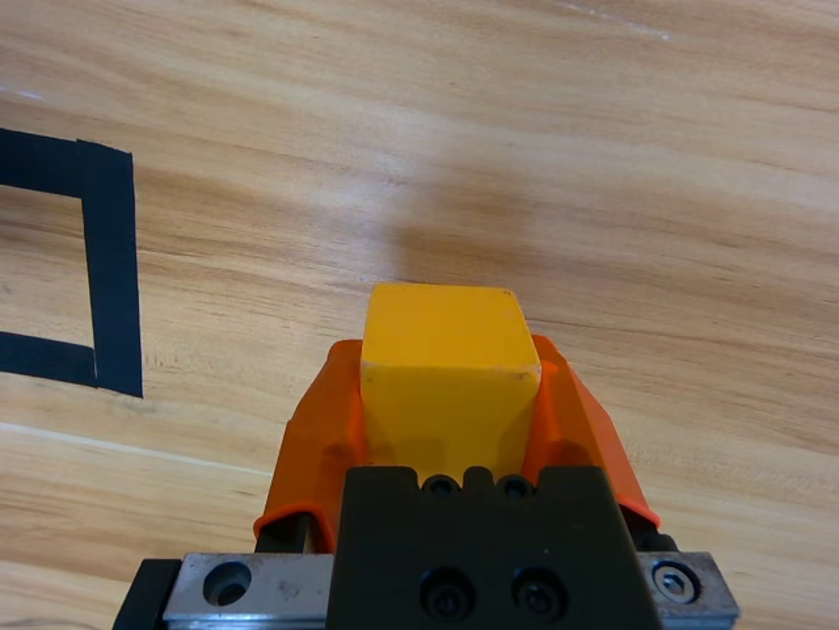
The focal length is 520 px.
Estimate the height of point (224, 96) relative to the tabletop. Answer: Its height is 0 mm.
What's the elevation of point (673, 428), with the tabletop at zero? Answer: It's 0 mm up.
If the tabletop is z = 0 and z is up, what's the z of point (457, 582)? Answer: Its height is 133 mm.
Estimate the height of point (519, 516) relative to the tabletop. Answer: Its height is 123 mm.
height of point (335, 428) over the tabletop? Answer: It's 95 mm up.
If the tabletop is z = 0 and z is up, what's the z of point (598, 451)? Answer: Its height is 99 mm.
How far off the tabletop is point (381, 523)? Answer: Its height is 126 mm.
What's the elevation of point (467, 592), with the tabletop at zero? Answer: Its height is 134 mm.
